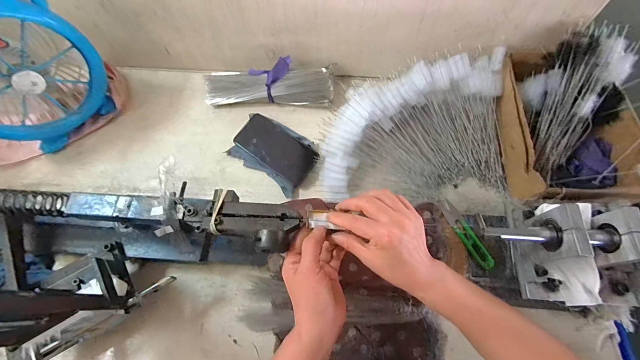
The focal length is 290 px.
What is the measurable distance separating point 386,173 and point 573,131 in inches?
12.88

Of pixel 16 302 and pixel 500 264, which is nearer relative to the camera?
pixel 16 302

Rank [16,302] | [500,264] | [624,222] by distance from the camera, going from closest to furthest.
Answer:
[16,302] → [624,222] → [500,264]

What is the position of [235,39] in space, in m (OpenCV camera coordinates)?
(-0.166, -0.278, 0.579)

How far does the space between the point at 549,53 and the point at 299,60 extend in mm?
471

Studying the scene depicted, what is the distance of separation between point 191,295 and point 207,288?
0.027m

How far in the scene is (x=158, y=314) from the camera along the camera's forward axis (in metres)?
0.467

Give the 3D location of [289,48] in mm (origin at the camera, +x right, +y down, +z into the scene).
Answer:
(-62, -264, 590)

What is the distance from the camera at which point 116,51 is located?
24.51 inches

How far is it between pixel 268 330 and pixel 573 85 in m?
0.658

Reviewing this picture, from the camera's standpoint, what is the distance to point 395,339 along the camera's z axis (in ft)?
1.441

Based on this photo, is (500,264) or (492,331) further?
(500,264)

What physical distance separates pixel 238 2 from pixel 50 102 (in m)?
0.436

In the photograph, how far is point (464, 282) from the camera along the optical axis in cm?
33.1

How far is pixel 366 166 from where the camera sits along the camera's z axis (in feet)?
1.764

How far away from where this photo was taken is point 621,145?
521mm

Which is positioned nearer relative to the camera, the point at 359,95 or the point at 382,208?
the point at 382,208

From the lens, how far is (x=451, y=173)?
0.550 metres

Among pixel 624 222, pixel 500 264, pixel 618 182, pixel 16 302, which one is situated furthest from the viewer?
pixel 618 182

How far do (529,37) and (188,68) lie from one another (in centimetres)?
69.2

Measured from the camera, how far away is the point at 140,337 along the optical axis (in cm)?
45.8

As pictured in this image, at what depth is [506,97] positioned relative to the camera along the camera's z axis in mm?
536

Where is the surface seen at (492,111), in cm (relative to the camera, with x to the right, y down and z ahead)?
(32.5, -12.9, 55.4)
